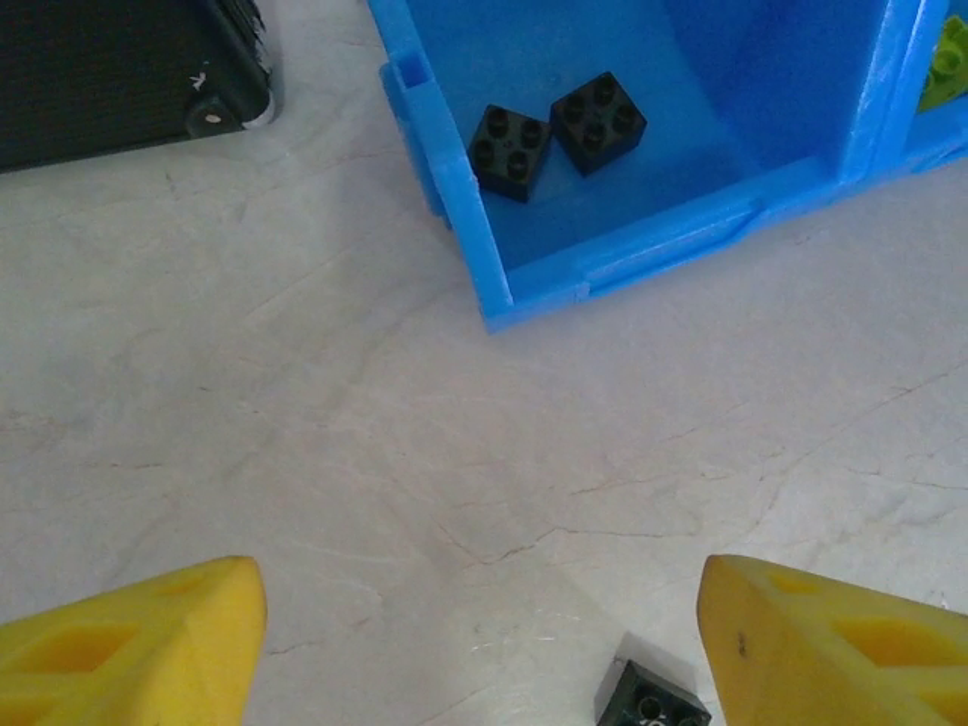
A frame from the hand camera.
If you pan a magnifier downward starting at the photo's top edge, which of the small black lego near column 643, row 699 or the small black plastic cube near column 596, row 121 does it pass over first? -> The small black plastic cube.
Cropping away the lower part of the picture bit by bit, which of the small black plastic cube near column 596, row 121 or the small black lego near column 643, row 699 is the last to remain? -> The small black plastic cube.
